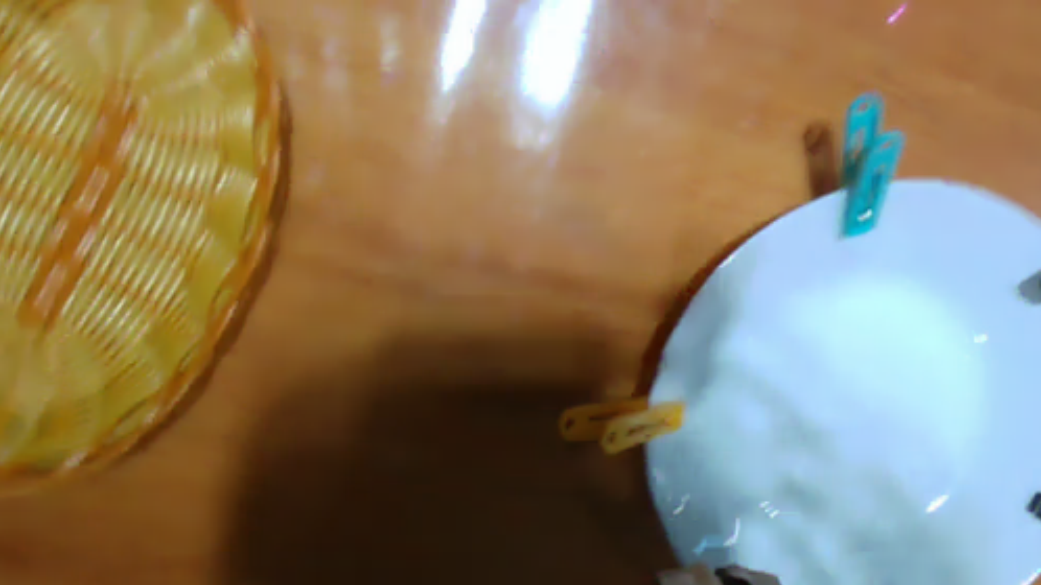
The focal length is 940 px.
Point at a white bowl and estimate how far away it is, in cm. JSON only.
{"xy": [899, 395], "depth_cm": 44.1}
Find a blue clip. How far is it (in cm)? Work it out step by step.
Pixel: (870, 155)
Edges: (873, 95), (873, 224)
Size in the image = 224 - 95 = 129 px
Actual size ≈ 5.2 cm
Distance from the camera = focal length × actual size / size in the image = 940 × 5.2 / 129 = 37.9 cm
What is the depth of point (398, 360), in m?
0.404
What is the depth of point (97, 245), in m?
0.364
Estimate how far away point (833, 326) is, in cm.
42.9
